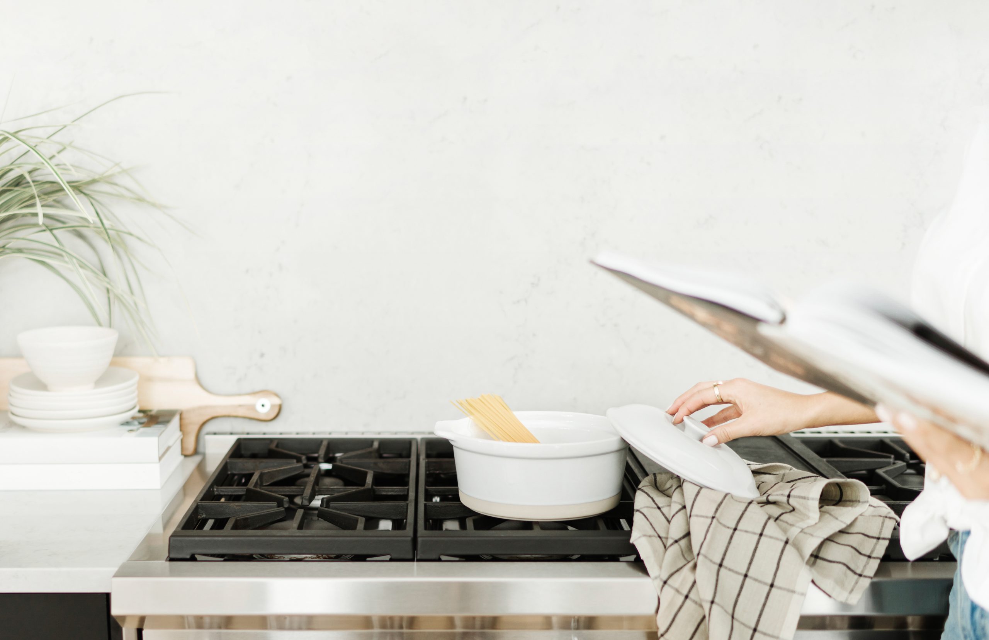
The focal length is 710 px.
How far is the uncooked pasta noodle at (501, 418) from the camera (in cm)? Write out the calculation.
Edge pixels: (452, 401), (539, 442)
Real span ≈ 13.3 cm
Apparent span = √((539 - 452)² + (442 - 401)²) = 96 px
Depth = focal length × real span / apparent span = 710 × 13.3 / 96 = 98.4 cm
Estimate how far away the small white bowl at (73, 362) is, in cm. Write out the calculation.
Edge pixels: (18, 344), (117, 338)
Real span ≈ 15.7 cm
Apparent span = √((117 - 18)² + (344 - 338)²) = 99 px
Depth = focal length × real span / apparent span = 710 × 15.7 / 99 = 112.6 cm
